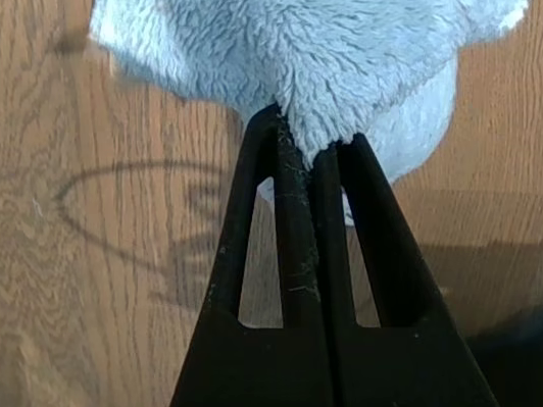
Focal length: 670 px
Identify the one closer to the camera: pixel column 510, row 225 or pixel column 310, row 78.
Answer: Pixel column 310, row 78 is nearer.
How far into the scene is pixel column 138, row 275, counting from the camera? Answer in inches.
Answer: It's roughly 22.4 in from the lens.
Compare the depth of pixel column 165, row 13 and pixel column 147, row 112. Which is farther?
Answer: Pixel column 147, row 112 lies farther out.
